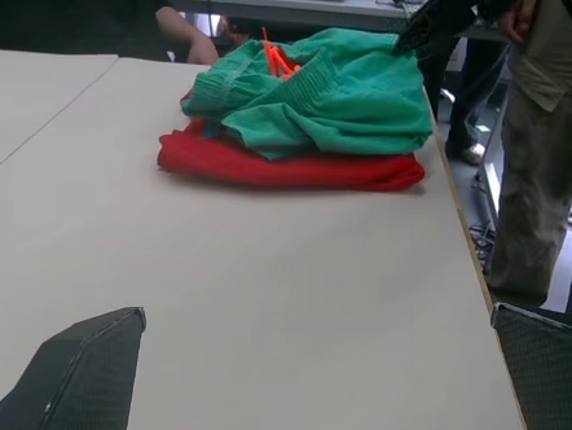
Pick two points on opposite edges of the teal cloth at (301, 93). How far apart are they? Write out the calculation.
Actual size: about 21.2 cm
Edges: (186, 98), (422, 89)
Size in pixels = sqrt((422 - 186)^2 + (98 - 89)^2) = 236 px
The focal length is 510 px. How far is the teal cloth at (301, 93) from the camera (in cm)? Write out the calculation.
Depth = focal length * actual size / size in pixels = 510 * 21.2 / 236 = 45.8 cm
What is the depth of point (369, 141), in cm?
42.8
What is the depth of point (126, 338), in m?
0.09
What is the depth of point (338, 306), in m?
0.32
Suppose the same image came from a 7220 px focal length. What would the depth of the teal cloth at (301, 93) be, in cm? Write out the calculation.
Depth = focal length * actual size / size in pixels = 7220 * 21.2 / 236 = 648.6 cm
